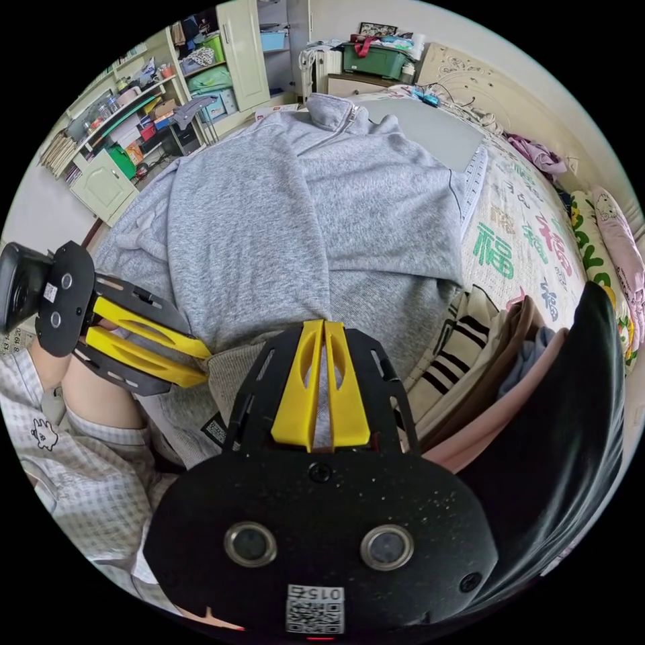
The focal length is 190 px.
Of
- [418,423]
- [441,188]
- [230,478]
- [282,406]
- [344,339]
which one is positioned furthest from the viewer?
[441,188]

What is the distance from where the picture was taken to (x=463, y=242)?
0.805ft

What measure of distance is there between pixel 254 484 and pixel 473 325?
0.862ft

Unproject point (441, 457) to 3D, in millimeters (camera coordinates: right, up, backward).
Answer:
(112, -122, -134)

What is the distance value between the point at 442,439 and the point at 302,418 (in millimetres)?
178

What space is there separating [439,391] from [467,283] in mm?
164

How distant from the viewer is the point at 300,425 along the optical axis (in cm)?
6.3

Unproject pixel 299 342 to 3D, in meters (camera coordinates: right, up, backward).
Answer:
(-0.013, -0.007, -0.101)

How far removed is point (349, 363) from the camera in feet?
0.285

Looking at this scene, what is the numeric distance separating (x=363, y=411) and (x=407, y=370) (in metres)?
0.143

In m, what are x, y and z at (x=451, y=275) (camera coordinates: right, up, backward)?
(0.154, 0.064, -0.192)

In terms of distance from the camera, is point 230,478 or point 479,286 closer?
point 230,478

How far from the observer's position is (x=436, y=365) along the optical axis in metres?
0.193

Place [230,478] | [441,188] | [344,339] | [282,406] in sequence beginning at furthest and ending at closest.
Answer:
[441,188]
[344,339]
[282,406]
[230,478]

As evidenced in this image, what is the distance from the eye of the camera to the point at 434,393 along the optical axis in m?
0.183

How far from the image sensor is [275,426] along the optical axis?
6.2cm

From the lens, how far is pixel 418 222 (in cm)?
21.8

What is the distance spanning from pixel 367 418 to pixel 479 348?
0.675 ft

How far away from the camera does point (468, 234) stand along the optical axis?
0.250 metres

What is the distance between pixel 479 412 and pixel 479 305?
0.138 m

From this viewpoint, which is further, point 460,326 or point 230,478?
point 460,326

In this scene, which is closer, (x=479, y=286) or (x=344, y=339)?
(x=344, y=339)

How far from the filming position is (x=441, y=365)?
191 millimetres
